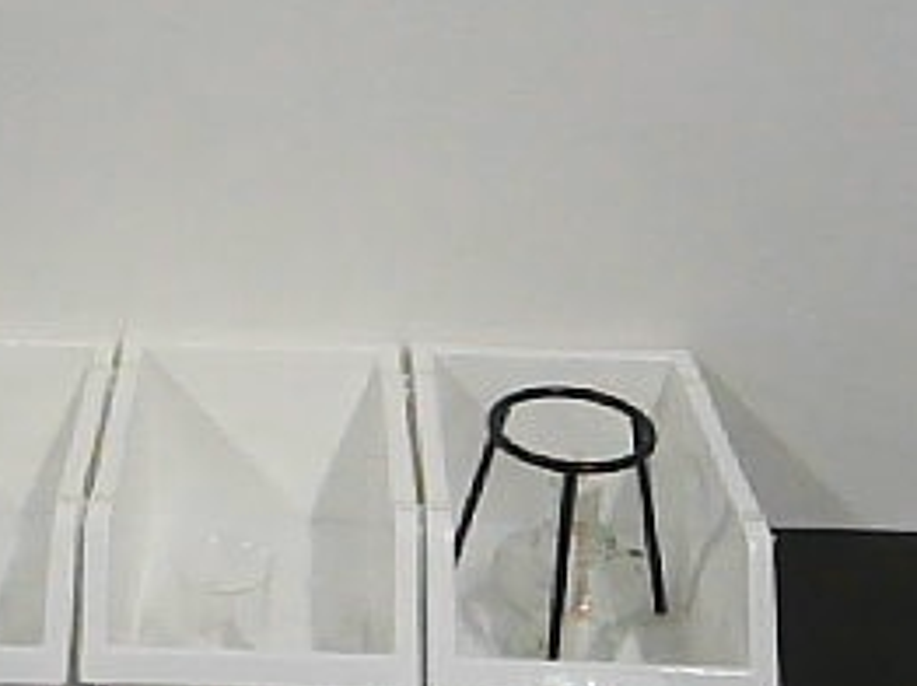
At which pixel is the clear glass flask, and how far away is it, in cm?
(607, 614), 88.8 cm
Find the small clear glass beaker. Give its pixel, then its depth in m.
(225, 579), 0.928 m
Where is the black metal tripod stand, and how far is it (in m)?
(614, 456), 0.952 m
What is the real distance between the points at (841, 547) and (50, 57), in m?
0.531
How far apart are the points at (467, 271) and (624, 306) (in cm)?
8.8
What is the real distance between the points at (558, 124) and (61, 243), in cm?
27.4
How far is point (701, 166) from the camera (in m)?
0.903
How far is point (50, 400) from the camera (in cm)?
96.3
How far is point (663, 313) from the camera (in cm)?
93.8
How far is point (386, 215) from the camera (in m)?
0.923
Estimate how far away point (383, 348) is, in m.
0.950
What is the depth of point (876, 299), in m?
0.939
